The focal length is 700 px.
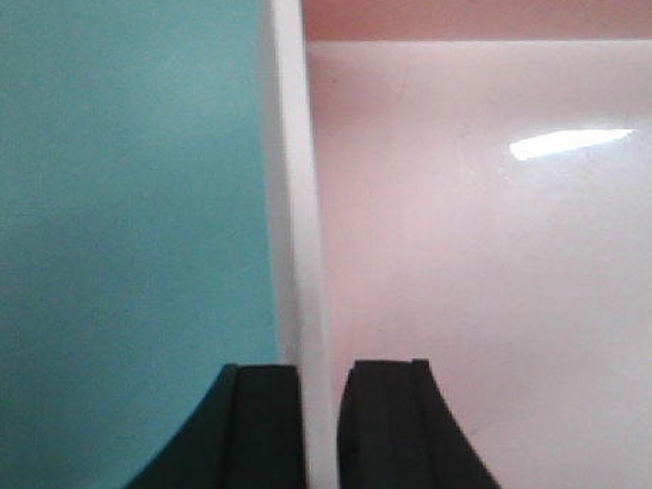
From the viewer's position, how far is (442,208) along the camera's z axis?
0.699ft

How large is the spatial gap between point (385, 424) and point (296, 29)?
0.064m

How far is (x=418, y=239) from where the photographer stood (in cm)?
21.1

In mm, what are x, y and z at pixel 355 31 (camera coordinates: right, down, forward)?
(9, -66, 217)

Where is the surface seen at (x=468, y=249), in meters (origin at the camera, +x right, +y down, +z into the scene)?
(0.043, 0.001, 0.211)

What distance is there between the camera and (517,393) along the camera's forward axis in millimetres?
206

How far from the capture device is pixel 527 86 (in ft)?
0.729

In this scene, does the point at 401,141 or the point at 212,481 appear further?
the point at 401,141

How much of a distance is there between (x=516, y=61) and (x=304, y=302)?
15.0 centimetres

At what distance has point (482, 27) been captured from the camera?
0.218 metres

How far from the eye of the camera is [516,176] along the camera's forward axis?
216 mm

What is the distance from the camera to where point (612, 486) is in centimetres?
20.5

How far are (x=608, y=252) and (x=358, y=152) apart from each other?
0.081 meters

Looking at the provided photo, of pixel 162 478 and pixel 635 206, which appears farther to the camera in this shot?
pixel 635 206

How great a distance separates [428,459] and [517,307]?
133 millimetres

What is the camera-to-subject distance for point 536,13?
212 millimetres

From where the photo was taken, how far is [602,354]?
0.209m

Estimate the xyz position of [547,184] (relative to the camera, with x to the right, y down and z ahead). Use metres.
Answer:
(0.068, -0.019, 0.216)

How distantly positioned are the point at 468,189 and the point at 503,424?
70mm

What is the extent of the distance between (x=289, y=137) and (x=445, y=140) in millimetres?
116

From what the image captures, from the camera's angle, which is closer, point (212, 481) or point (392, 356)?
point (212, 481)
